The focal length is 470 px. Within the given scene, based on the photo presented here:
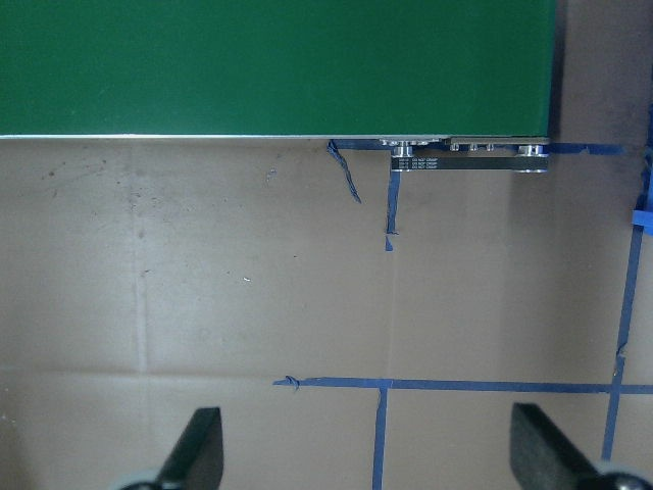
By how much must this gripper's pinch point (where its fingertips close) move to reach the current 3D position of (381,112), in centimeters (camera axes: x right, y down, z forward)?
(3.0, -16.3, 21.6)

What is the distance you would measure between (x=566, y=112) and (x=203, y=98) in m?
0.328

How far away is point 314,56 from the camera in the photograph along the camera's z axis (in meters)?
0.372

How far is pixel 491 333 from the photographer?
47.8 centimetres

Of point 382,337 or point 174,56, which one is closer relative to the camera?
point 174,56

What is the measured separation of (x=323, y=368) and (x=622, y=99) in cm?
38.5

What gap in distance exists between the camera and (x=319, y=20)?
368 mm

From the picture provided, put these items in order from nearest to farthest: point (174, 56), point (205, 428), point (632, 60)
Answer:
point (205, 428)
point (174, 56)
point (632, 60)

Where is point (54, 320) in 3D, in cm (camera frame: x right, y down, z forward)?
(-27.9, 7.6, 48.3)

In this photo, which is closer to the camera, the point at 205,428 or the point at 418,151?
the point at 205,428

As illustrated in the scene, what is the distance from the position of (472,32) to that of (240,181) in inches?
9.45

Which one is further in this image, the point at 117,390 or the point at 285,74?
the point at 117,390

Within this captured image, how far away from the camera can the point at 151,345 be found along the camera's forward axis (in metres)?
0.486

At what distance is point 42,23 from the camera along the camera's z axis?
1.217ft

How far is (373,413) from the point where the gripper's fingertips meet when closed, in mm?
357

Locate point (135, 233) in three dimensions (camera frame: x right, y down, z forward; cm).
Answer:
(-19.0, -1.2, 46.7)

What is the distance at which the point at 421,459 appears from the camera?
0.502 metres

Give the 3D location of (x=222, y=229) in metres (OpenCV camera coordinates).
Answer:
(-0.104, -0.016, 0.465)

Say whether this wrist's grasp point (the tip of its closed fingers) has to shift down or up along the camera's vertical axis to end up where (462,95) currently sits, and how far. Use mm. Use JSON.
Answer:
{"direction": "up", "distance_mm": 176}

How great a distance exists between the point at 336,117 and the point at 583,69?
243 millimetres

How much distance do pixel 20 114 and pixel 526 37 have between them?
0.406 m

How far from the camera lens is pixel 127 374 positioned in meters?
0.492

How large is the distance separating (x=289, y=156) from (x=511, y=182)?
214 mm

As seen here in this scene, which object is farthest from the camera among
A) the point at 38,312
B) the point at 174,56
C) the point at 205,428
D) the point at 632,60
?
the point at 38,312

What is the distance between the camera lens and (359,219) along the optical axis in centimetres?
46.2

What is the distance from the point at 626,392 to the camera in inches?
19.13

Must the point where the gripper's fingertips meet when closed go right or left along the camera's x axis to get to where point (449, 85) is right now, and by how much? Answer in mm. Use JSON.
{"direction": "right", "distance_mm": 83}
